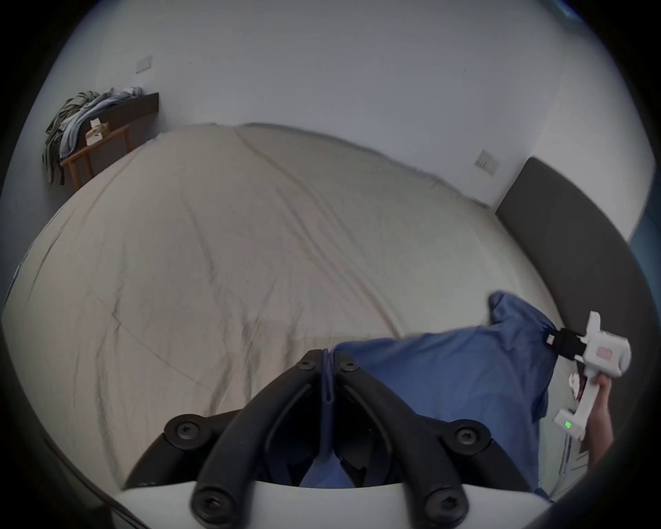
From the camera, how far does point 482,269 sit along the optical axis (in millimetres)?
440

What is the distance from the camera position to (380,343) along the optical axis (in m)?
0.222

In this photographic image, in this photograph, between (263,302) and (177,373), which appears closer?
(177,373)

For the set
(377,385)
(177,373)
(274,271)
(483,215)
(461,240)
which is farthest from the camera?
(483,215)

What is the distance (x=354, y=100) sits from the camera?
2.310 feet

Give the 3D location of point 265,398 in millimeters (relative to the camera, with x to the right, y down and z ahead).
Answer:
(-25, 51, 61)

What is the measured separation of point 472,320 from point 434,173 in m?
0.937

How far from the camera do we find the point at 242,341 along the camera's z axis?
191 mm

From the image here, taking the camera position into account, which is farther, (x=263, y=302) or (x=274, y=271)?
(x=274, y=271)

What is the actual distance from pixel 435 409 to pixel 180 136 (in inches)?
45.09

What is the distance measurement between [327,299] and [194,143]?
0.749 meters

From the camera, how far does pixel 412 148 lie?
0.849 m

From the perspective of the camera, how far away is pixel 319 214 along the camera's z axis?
376 millimetres

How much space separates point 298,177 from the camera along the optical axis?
1.513 feet

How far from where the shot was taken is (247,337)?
0.641ft

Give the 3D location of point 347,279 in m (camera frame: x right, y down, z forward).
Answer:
(0.024, 0.021, 0.286)

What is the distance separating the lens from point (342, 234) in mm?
354

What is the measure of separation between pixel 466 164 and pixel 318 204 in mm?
1015

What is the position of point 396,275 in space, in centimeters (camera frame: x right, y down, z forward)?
(11.1, 1.7, 32.3)

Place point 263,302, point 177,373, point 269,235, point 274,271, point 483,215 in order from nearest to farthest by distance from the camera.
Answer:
1. point 177,373
2. point 263,302
3. point 274,271
4. point 269,235
5. point 483,215

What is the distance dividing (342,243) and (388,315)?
0.477 ft

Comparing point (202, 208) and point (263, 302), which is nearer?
point (263, 302)

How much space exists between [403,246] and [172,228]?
0.440 metres
